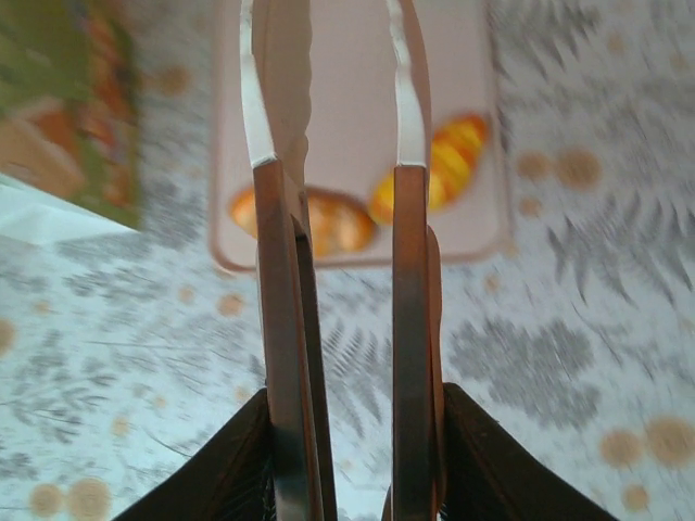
In three-dimensional space, how far apart are point (542, 52) and point (367, 402)? 365 millimetres.
Quick one: depth of point (156, 342)? 387 millimetres.
Compute the depth of point (518, 65) in camera coordinates. 401 millimetres.
How much distance separates the camera from point (367, 402)? 362 millimetres.
Give me the depth of point (2, 408). 389 millimetres.
Who's closer to the camera, point (542, 52) or point (415, 426)? Point (415, 426).
Under 250 millimetres from the camera, point (375, 252)? Nope.
